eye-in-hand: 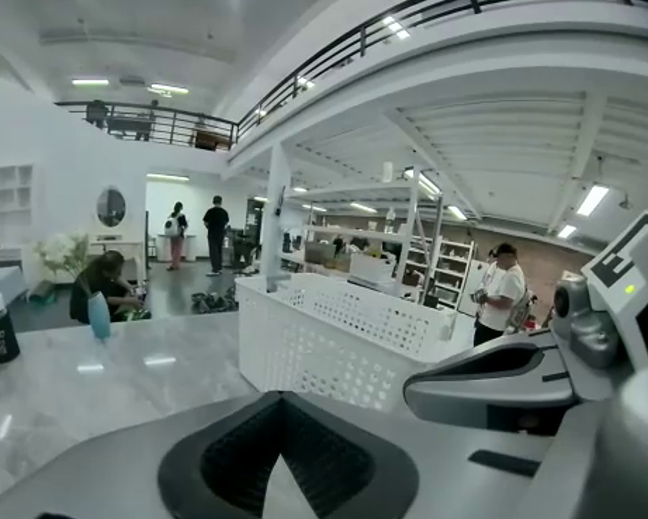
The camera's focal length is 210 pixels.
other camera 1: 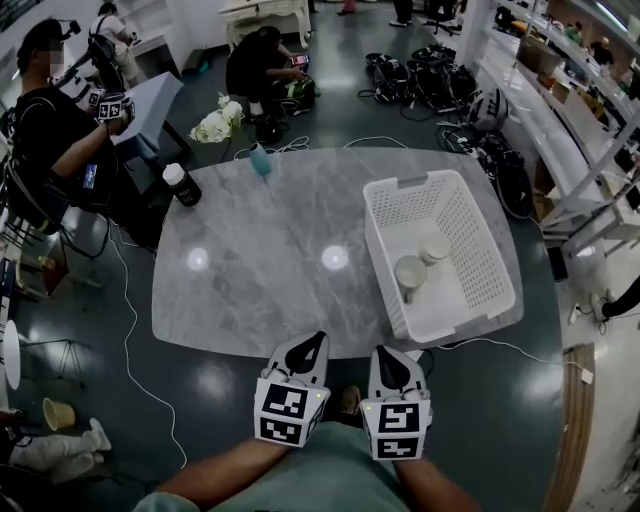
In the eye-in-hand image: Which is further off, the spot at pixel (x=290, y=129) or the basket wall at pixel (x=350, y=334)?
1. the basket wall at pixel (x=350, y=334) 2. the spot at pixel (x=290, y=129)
2.

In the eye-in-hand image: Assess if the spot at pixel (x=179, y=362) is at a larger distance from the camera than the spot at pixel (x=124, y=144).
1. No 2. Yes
1.

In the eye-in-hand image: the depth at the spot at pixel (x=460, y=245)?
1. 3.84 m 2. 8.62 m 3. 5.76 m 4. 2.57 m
3.

